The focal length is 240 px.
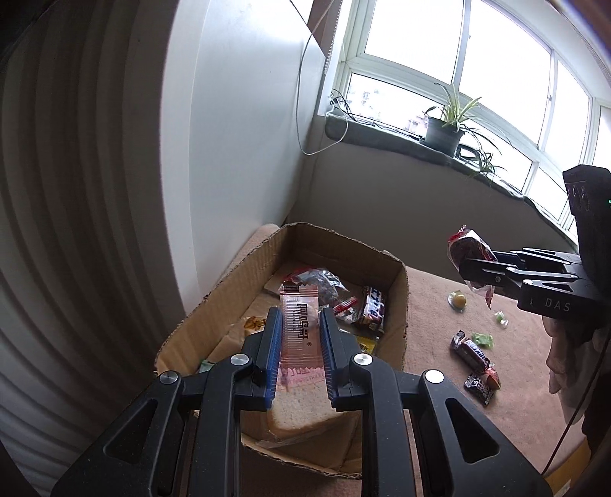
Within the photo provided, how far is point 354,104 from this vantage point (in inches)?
48.72

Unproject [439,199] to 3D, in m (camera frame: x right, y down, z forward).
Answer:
(0.482, -0.189, 0.702)

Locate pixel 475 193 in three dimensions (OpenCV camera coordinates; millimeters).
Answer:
(623, -218, 651)

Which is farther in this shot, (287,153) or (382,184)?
(382,184)

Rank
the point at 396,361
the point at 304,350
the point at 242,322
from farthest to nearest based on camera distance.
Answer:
1. the point at 242,322
2. the point at 396,361
3. the point at 304,350

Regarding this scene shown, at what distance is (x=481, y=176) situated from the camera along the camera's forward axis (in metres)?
0.613

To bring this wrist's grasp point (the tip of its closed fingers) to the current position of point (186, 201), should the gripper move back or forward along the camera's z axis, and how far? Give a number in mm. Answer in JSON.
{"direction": "forward", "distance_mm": 41}

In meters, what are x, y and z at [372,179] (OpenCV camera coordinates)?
(0.236, -0.246, 0.726)

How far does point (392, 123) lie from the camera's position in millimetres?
1241

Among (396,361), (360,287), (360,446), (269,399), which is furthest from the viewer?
(360,287)

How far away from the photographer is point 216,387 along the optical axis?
0.203 feet

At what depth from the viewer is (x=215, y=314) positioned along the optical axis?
199 millimetres

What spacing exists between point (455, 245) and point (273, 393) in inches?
7.20

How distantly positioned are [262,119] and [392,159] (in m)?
0.531

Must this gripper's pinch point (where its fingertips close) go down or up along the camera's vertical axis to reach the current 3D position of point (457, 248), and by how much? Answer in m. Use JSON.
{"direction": "up", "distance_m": 0.040}

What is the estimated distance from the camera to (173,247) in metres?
0.167

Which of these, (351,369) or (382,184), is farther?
(382,184)

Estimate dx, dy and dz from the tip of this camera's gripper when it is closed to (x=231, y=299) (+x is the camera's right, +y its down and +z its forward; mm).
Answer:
(-69, 10, 91)

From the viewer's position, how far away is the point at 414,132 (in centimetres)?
122.9

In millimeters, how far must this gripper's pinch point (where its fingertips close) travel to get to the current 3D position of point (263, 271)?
156

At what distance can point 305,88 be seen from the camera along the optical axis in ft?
1.472

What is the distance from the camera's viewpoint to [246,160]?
0.291 meters

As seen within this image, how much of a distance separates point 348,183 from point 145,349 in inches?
28.62

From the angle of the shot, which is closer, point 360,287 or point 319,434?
point 319,434

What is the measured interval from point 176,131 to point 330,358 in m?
0.160

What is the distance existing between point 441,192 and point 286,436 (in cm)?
81.8

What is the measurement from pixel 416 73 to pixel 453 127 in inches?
31.12
